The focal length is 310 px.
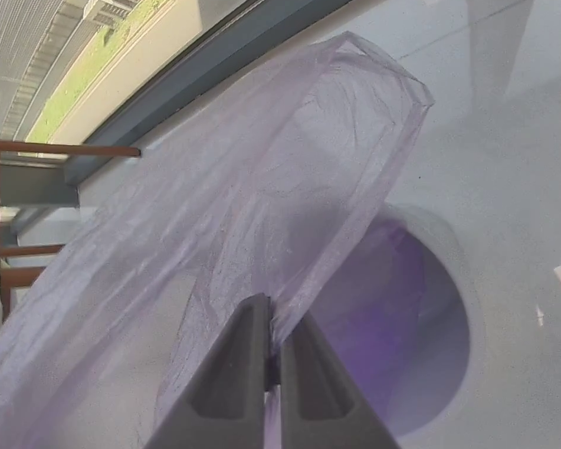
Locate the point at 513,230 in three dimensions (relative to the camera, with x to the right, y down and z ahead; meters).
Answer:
(0.302, 0.024, 0.350)

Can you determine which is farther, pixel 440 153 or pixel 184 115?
pixel 184 115

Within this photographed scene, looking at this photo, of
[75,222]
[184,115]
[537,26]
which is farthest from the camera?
[75,222]

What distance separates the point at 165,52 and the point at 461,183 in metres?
0.632

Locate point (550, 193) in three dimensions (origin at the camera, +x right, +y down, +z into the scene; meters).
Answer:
(0.343, -0.018, 0.317)

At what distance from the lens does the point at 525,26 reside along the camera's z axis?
0.287m

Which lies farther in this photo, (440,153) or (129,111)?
(129,111)

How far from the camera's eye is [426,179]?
404 millimetres

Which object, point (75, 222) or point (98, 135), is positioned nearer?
point (98, 135)

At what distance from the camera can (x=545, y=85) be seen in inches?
11.55

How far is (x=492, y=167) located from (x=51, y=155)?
1.280m

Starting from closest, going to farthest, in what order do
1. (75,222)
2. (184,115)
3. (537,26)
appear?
(537,26)
(184,115)
(75,222)

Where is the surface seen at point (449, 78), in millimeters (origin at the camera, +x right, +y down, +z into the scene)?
(241, -191, 362)

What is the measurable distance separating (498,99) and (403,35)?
17.0 centimetres

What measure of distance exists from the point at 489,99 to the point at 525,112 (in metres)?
0.053

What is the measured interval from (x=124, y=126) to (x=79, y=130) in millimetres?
246

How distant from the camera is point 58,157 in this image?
38.21 inches

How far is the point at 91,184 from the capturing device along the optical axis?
98.7 centimetres

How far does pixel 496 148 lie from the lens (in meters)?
0.346

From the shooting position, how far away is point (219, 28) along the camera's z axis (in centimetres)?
52.1

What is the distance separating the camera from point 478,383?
39.5 cm

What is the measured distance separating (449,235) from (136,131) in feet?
2.462

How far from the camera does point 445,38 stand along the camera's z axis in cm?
35.2
